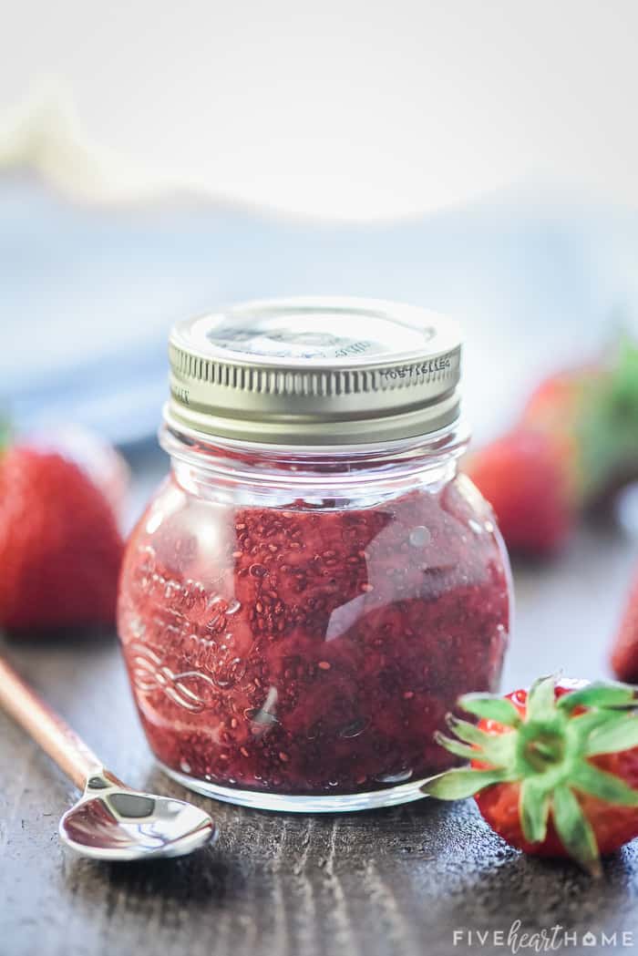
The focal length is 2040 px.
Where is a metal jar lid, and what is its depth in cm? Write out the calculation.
Pixel: (315, 372)
Opposite edges: (172, 375), (459, 369)
Apparent span = √((459 − 172)² + (375 − 369)²) = 287 px
Actual span ≈ 6.5 cm
Depth = focal length × actual span ÷ apparent span = 2040 × 6.5 ÷ 287 = 46.2 cm
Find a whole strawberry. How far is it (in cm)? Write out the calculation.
Pixel: (527, 488)
Opposite edges: (507, 434), (550, 550)
Apparent span = √((550 − 507)² + (550 − 434)²) = 124 px
Actual span ≈ 3.9 cm
Depth = focal length × actual span ÷ apparent span = 2040 × 3.9 ÷ 124 = 64.2 cm
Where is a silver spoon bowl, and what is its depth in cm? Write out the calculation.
Pixel: (132, 824)
Opposite edges: (63, 817), (216, 830)
Apparent span = √((216 − 63)² + (830 − 817)²) = 154 px
Actual span ≈ 3.4 cm
Depth = focal length × actual span ÷ apparent span = 2040 × 3.4 ÷ 154 = 45.0 cm
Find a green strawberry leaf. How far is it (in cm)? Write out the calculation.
Pixel: (575, 830)
Opposite edges: (557, 786), (595, 876)
Apparent span = √((595 − 557)² + (876 − 786)²) = 98 px
Actual span ≈ 2.1 cm
Depth = focal length × actual span ÷ apparent span = 2040 × 2.1 ÷ 98 = 43.7 cm
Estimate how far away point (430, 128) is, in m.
0.77
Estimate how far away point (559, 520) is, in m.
0.65
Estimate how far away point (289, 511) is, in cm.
45.8
